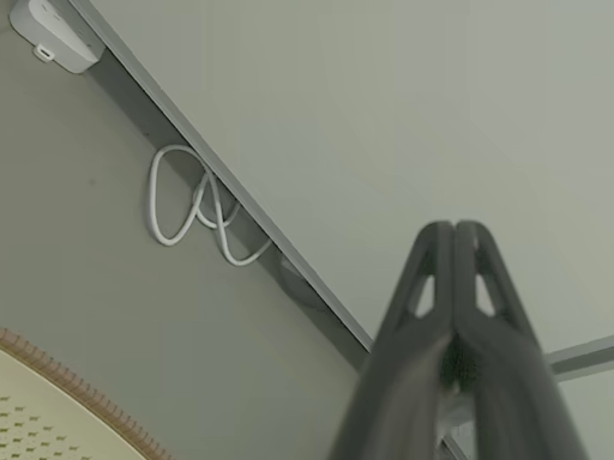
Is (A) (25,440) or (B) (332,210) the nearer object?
(A) (25,440)

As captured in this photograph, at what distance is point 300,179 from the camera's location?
76.6cm

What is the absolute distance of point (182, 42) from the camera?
2.281 ft

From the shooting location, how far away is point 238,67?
694 mm

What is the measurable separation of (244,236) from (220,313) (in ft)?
0.424

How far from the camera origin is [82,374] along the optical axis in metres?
0.643

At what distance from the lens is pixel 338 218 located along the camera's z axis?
2.588 feet

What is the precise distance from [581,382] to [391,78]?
574 millimetres

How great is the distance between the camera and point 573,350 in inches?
32.62

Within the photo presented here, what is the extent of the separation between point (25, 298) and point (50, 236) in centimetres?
7.2

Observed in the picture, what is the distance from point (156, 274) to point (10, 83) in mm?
252

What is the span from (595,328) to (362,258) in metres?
0.357

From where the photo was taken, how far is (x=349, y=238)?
0.805 metres

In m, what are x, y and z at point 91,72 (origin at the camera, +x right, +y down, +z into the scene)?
(-0.251, -0.191, 0.780)

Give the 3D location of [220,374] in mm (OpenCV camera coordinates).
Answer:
(-100, 175, 776)

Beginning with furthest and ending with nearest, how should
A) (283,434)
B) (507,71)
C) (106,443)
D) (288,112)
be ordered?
(283,434) → (288,112) → (507,71) → (106,443)

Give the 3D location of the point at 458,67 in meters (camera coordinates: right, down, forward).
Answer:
(0.162, -0.179, 0.616)

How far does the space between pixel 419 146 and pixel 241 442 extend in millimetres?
420

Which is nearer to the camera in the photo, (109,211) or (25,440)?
(25,440)

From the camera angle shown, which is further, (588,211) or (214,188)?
(214,188)

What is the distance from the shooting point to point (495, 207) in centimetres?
71.2

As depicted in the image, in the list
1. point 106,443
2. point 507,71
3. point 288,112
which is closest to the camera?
point 106,443

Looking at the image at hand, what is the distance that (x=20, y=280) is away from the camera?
62.8cm
